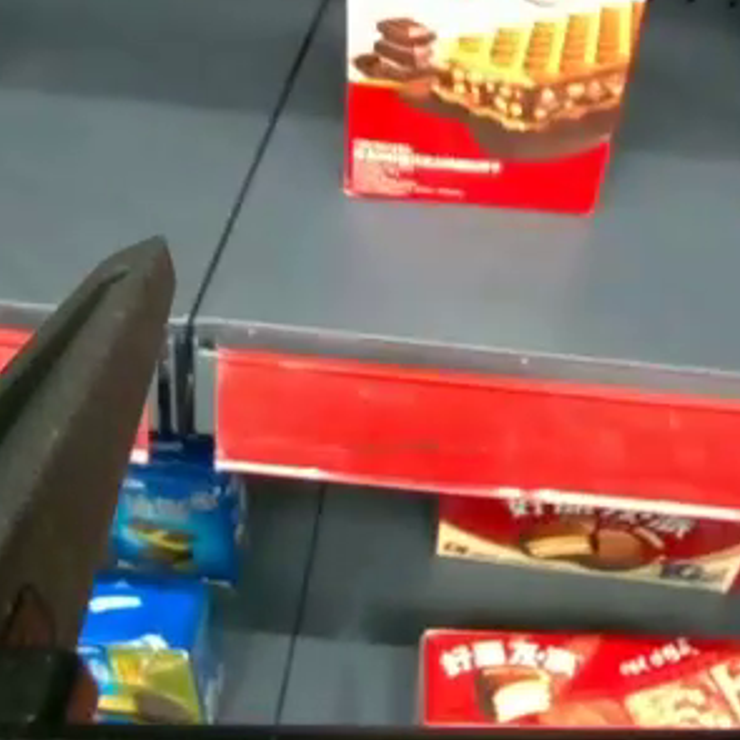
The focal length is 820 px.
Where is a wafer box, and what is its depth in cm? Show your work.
Pixel: (505, 18)
Opposite edges: (348, 25), (642, 27)
Apparent size = sqrt((642 - 348)^2 + (27 - 25)^2) = 294 px
Actual size ≈ 10.3 cm
Depth = focal length * actual size / apparent size = 820 * 10.3 / 294 = 28.7 cm
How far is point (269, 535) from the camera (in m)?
0.667
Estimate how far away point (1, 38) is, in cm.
40.1
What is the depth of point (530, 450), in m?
0.267
